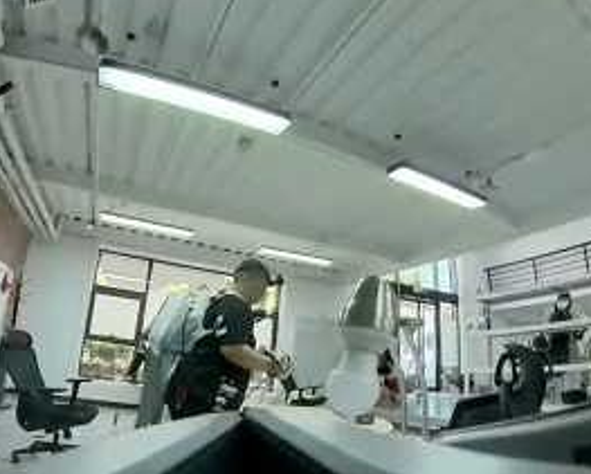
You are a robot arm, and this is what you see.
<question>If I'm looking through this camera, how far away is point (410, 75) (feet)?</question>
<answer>7.1 feet from the camera.</answer>
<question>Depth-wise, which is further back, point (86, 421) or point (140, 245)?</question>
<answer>Point (140, 245) is more distant.</answer>
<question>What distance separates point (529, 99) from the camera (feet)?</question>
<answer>About 7.4 feet.</answer>
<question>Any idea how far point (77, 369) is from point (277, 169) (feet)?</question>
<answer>Straight line: 12.4 feet.</answer>
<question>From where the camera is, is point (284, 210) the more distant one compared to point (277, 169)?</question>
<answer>yes</answer>
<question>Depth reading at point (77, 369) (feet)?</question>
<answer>That's 12.7 feet.</answer>
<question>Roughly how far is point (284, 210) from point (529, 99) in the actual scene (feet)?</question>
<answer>Roughly 9.4 feet.</answer>
